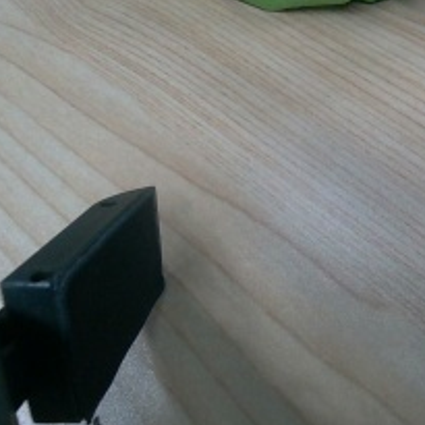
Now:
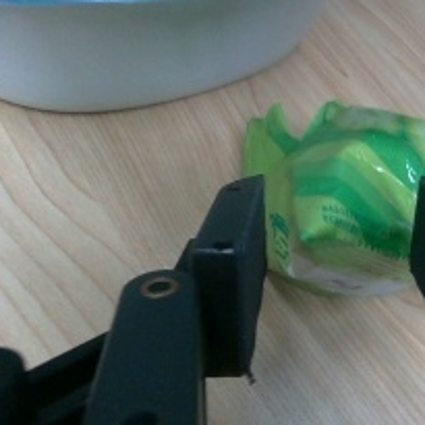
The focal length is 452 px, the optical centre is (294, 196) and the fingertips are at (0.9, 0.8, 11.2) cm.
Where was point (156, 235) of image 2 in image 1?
[63, 3]
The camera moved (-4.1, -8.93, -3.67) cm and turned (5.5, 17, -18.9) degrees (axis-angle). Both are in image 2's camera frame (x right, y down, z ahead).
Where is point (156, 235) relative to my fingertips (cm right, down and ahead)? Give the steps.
Same point in image 1: (63, 3)
Lens distortion: small
With the camera's turn undone = (63, 3) rotated by (-5.5, -17, 18.9) degrees = (-34, -77)
Shift in y = -77 - 235 = -312 px
Pixels from centre = -77 - 196 = -273 px
Depth = (focal length * move down - pixels from centre * move ahead) / shift = (452 * (-8.93) - (-273) * (-3.67)) / (-312) = (-4036.36 - 1001.91) / (-312) = -5038.27 / (-312) = 16.1 cm
Right of the camera = (x - centre x) * depth / focal length = (156 - 294) * 16.1 / 452 = -4.9 cm
Down from the camera = (y - centre y) * depth / focal length = (235 - 196) * 16.1 / 452 = 1.4 cm
From the fingertips = (right, down, depth) - fingertips = (-4.9, 1.4, 16.1) - (0.9, 0.8, 11.2) = (-5.8, 0.6, 4.9) cm
Would closing now pinch that exact spot? no
